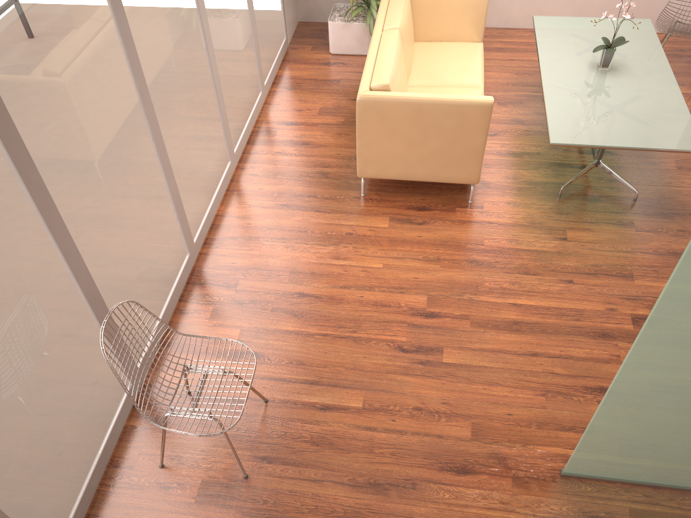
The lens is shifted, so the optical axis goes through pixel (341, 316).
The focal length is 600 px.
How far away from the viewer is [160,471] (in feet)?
9.91

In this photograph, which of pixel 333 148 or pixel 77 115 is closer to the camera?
pixel 77 115

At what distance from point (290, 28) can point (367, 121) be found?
274 centimetres

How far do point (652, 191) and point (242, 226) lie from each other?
2.97 metres

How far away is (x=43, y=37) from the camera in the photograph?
226cm

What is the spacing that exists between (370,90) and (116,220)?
1.87 metres

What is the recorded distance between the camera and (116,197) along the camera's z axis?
2.90m

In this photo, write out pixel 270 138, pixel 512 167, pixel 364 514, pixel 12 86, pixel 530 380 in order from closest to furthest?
1. pixel 12 86
2. pixel 364 514
3. pixel 530 380
4. pixel 512 167
5. pixel 270 138

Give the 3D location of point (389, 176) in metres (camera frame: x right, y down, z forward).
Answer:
(0.34, -1.00, 4.22)

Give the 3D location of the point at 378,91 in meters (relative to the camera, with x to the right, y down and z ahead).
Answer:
(0.24, -1.44, 3.81)

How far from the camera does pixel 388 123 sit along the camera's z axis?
12.8 feet

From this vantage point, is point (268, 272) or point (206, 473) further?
point (268, 272)

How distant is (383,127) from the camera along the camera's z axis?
3.93 m

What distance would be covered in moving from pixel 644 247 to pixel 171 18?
325cm

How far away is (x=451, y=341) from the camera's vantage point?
349 cm

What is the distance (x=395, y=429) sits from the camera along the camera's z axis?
3.13 metres

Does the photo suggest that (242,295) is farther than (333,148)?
No

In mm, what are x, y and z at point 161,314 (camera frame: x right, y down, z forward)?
(-1067, -13, 3538)

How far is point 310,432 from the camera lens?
313 cm

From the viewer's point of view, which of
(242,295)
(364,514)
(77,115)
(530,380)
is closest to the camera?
(77,115)

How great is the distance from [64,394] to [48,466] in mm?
306

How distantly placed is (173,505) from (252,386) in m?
0.75

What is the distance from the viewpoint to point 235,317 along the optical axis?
3.67 m
